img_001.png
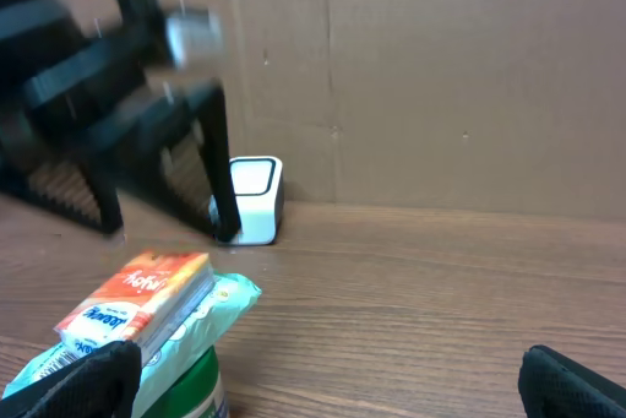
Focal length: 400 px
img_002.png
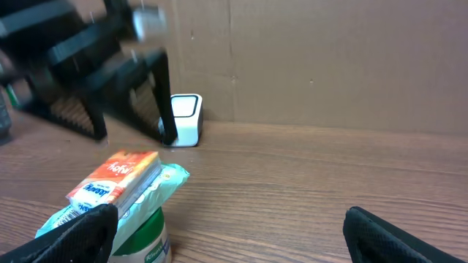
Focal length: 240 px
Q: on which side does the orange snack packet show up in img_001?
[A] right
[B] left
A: [B] left
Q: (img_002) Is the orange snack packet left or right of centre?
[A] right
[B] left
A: [B] left
